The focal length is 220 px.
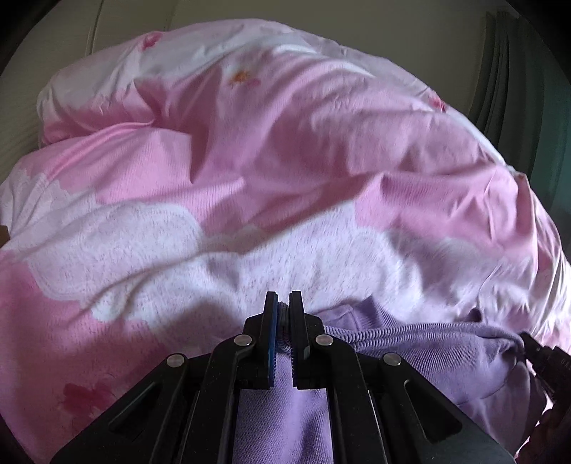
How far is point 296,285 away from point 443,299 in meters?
0.154

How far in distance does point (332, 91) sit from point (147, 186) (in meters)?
0.236

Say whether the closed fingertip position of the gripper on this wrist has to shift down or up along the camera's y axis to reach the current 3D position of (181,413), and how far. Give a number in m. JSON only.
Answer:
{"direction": "down", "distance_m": 0.017}

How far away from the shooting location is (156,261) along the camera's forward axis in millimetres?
156

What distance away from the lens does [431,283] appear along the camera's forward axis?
17.5 cm

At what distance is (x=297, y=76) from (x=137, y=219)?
0.226m

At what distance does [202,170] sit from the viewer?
240 mm

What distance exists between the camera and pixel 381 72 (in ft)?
0.864

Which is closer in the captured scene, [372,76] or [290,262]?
[290,262]

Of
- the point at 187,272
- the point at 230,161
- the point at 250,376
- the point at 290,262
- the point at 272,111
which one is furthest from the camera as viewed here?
the point at 230,161

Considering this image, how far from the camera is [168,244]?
16.7 cm

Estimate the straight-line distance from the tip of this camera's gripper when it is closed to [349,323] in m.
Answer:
0.049

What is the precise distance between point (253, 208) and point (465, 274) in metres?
0.224

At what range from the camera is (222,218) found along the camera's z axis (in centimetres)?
19.8

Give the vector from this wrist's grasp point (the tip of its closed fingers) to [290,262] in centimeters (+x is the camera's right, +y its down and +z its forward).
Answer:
(0.6, -2.0, 2.4)

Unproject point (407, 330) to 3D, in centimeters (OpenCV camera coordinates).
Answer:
(7.7, 5.5, 11.2)

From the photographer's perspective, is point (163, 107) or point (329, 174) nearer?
point (329, 174)

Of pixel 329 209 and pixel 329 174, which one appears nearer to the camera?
pixel 329 209

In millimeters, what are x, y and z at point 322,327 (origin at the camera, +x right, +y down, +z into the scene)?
(17, 36, 87)

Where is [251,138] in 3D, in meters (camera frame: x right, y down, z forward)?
(-0.034, -0.116, 0.225)

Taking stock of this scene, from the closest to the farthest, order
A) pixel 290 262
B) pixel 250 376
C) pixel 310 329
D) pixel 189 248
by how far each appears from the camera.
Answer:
1. pixel 250 376
2. pixel 310 329
3. pixel 290 262
4. pixel 189 248

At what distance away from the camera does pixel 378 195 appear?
173 millimetres

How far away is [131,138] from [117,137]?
3.5cm

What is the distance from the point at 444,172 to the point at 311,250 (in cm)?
18.6

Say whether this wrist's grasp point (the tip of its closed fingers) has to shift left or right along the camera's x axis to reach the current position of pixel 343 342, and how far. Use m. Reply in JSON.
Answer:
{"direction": "right", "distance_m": 0.023}

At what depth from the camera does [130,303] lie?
0.378ft

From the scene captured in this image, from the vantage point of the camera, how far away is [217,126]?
22.3 centimetres
